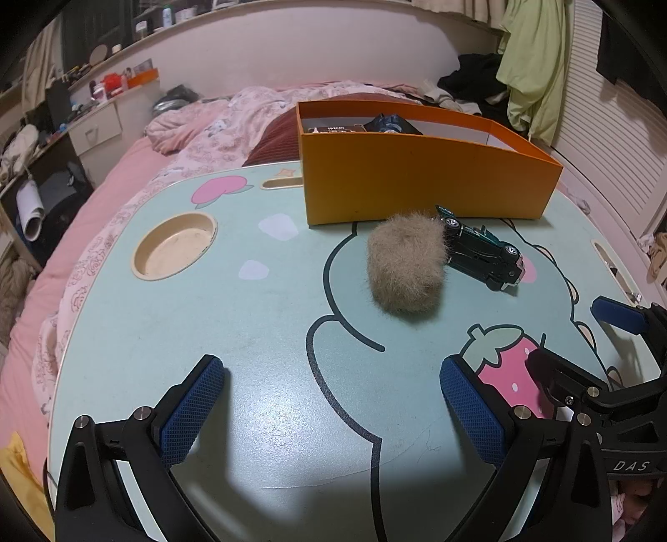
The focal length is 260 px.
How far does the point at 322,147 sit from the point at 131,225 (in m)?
0.203

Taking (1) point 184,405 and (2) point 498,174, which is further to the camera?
(2) point 498,174

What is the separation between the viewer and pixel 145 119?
758 millimetres

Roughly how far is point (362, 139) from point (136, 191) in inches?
25.48

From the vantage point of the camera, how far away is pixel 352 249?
0.528ft

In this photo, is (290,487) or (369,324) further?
(369,324)

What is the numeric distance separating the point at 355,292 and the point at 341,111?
0.185 meters

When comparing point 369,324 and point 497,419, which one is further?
point 369,324

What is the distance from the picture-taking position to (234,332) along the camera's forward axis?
12.3 centimetres

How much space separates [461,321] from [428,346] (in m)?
0.027

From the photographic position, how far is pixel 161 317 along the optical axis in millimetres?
127

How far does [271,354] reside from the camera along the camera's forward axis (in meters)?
0.116

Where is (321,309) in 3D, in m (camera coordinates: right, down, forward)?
(-0.005, 0.015, 0.132)

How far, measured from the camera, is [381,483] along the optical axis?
77 millimetres

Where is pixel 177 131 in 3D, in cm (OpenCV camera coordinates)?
(-52.1, -50.6, 63.9)

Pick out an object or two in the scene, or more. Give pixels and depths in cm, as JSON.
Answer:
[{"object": "toy car", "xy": [484, 252], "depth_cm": 13.3}, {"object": "fuzzy ball", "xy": [404, 263], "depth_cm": 11.5}]

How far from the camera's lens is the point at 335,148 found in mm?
130

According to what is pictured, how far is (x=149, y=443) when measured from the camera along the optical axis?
48 mm
